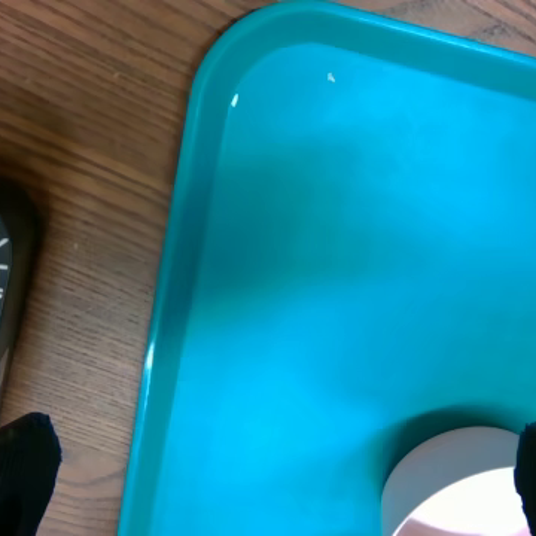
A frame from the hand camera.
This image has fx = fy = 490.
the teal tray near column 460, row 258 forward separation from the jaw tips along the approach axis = 15 centimeters
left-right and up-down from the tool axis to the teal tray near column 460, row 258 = 8 centimeters right, then 3 centimeters down
